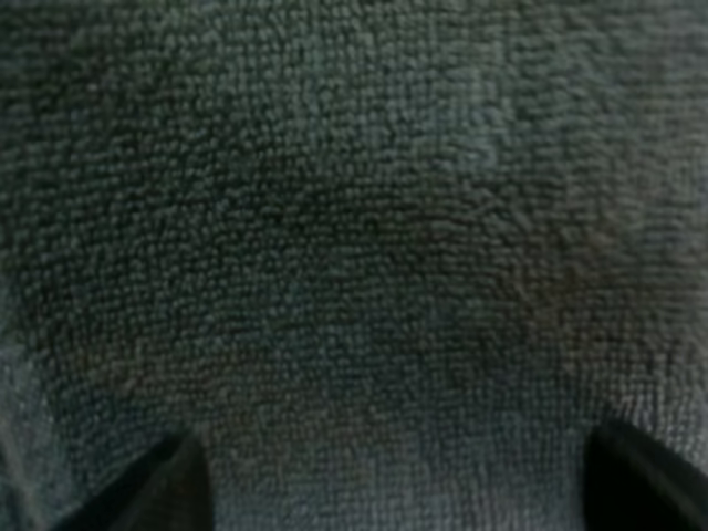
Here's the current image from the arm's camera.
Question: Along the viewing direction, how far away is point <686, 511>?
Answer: It's 3.0 inches away.

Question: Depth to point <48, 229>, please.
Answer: Estimated at 4.5 inches.

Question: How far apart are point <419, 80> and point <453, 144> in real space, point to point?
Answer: It comes to 0.5 inches.

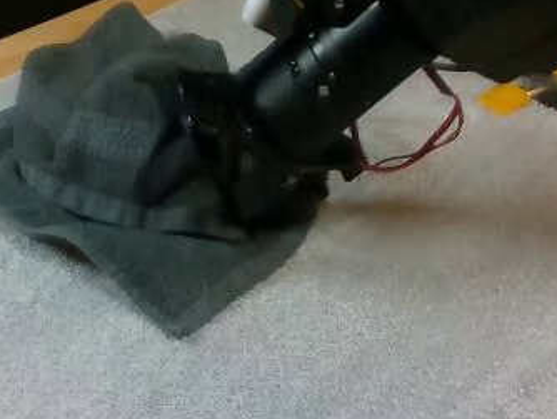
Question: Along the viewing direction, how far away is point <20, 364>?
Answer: It's 20.9 inches away.

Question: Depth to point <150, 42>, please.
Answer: Estimated at 27.9 inches.

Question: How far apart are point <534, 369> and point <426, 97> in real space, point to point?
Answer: It comes to 10.5 inches.

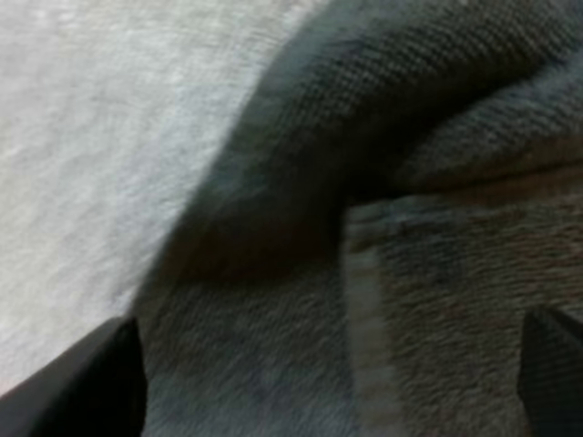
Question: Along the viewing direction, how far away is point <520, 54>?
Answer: It's 4.8 inches away.

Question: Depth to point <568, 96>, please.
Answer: Estimated at 5.1 inches.

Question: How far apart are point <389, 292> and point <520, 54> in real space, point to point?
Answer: It comes to 2.4 inches.

